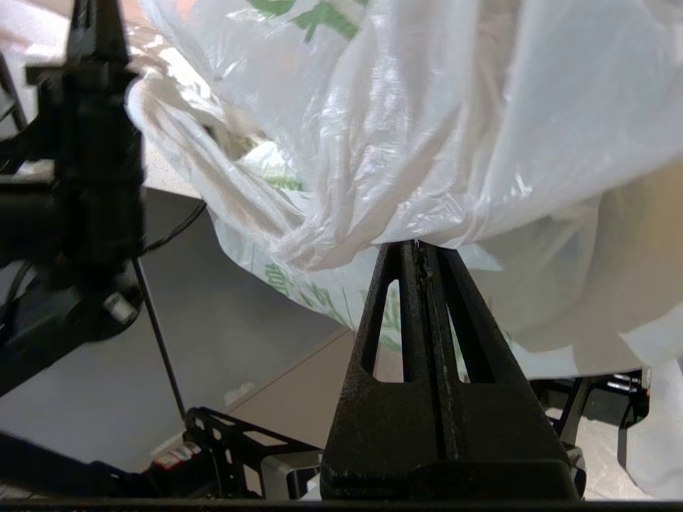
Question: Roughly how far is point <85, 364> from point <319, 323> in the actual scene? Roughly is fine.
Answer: Approx. 638 mm

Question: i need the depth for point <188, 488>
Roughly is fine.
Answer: Approx. 672 mm

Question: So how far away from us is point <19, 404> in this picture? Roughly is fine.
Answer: Approx. 881 mm

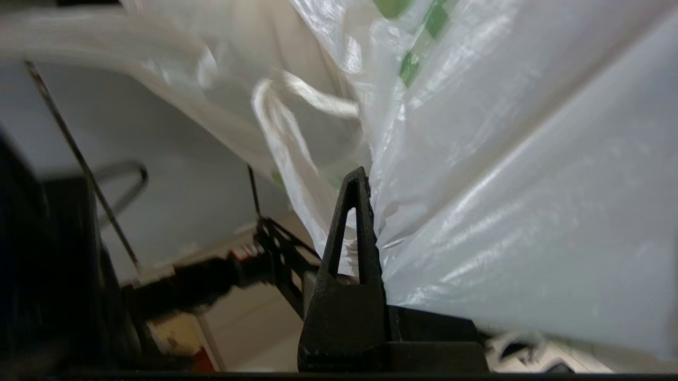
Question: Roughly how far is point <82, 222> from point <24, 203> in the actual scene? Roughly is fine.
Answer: Approx. 35 mm

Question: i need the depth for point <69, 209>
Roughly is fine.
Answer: Approx. 187 mm

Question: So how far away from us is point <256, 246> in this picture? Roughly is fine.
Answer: Approx. 695 mm

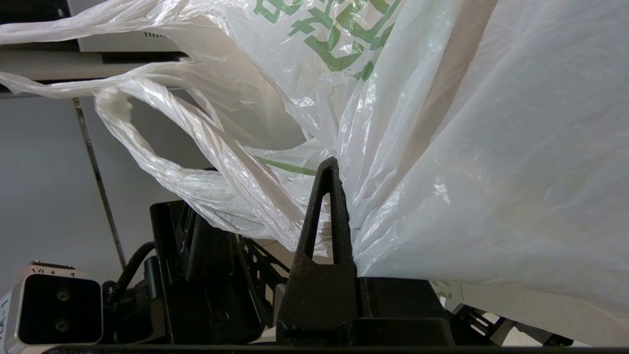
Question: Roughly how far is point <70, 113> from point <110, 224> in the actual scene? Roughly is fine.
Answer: Approx. 330 mm

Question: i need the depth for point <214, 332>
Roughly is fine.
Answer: Approx. 185 mm

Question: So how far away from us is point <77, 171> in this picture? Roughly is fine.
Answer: Approx. 814 mm

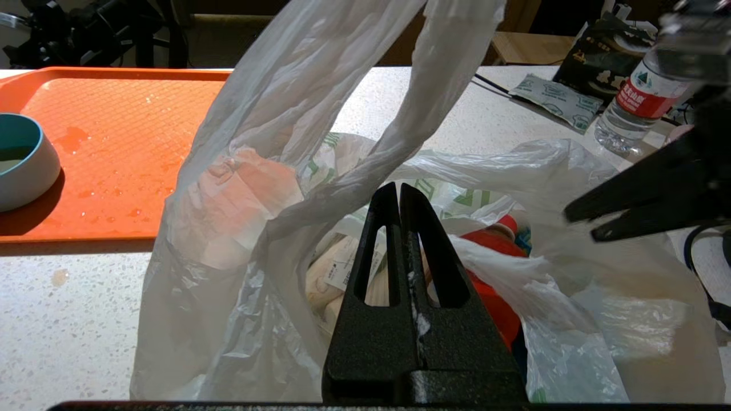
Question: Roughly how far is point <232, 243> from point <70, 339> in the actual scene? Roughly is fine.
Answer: Approx. 239 mm

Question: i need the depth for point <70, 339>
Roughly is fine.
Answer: Approx. 314 mm

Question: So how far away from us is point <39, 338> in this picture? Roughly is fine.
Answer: Approx. 312 mm

